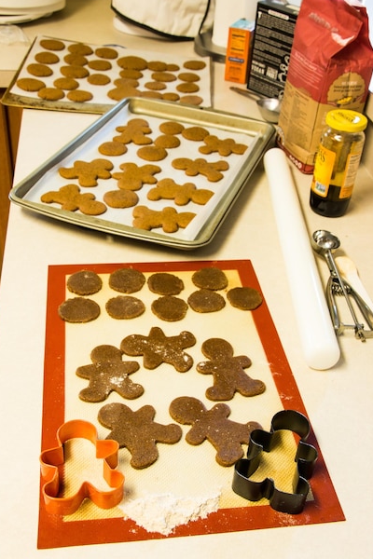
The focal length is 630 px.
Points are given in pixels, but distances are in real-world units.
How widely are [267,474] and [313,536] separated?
8cm

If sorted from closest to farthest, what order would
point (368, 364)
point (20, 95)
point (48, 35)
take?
point (368, 364) < point (20, 95) < point (48, 35)

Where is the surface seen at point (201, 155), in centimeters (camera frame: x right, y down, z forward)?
(3, -24, 121)

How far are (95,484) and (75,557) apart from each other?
0.26 feet

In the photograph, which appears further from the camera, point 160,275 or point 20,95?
point 20,95

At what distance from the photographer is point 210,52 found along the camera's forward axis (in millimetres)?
1637

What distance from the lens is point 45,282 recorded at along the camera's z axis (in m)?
0.89

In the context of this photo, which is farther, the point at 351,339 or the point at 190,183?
the point at 190,183

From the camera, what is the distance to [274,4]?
1315mm

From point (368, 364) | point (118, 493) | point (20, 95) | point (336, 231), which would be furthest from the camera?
point (20, 95)

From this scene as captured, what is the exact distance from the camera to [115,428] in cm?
69

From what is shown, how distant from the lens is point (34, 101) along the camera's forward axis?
1349 millimetres

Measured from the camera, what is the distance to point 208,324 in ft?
2.79

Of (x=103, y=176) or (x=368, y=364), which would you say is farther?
(x=103, y=176)

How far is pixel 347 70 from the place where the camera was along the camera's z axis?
3.43ft

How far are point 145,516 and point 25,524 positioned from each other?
0.37 ft

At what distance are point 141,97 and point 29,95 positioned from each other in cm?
25

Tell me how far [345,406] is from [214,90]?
97 cm

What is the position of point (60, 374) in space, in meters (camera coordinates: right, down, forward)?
(-0.15, 0.11, 0.75)

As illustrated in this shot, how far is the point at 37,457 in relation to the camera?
2.15 ft

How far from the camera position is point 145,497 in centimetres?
63

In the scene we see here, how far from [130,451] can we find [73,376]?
0.42ft

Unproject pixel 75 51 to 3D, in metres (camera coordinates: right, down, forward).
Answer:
(-0.28, -0.57, 1.58)
